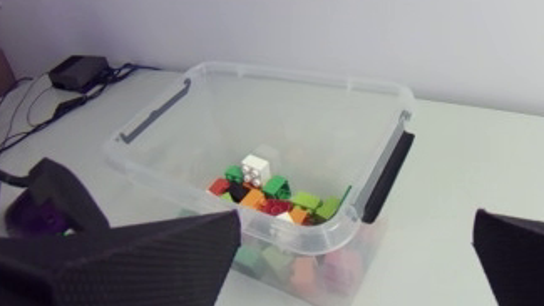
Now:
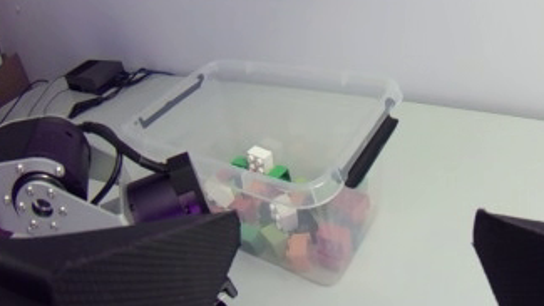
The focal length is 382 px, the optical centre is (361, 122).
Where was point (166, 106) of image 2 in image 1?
[150, 117]
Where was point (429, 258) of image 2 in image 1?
[443, 276]
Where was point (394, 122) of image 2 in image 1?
[410, 139]
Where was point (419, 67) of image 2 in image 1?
[423, 62]
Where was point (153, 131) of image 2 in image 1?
[136, 145]
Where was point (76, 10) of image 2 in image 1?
[59, 5]
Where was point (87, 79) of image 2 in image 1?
[71, 77]
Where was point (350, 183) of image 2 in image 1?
[367, 219]
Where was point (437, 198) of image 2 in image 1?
[448, 208]
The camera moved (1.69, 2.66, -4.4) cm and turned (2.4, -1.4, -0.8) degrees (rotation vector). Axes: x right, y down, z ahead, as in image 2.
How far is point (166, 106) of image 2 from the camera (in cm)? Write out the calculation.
In image 1: (150, 117)
Lens distortion: too large to triangulate
Estimated depth ≈ 44.2 cm
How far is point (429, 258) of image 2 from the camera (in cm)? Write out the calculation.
In image 1: (443, 276)
Lens distortion: too large to triangulate
Estimated depth ≈ 41.4 cm
